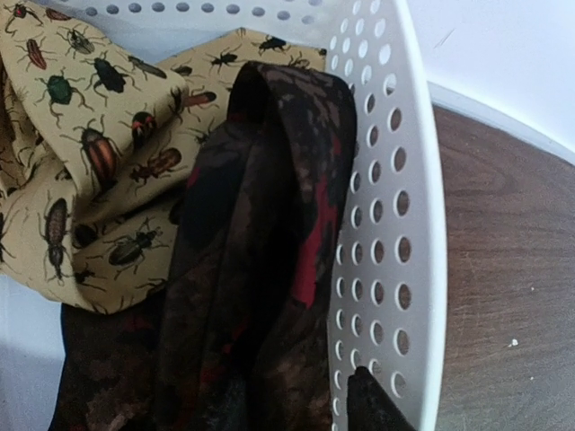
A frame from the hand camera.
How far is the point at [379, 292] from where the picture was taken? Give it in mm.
99 mm
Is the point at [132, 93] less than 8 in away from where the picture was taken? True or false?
true
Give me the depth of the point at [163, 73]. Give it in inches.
4.6 in
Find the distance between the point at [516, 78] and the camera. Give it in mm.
177 mm
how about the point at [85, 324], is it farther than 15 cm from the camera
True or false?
false
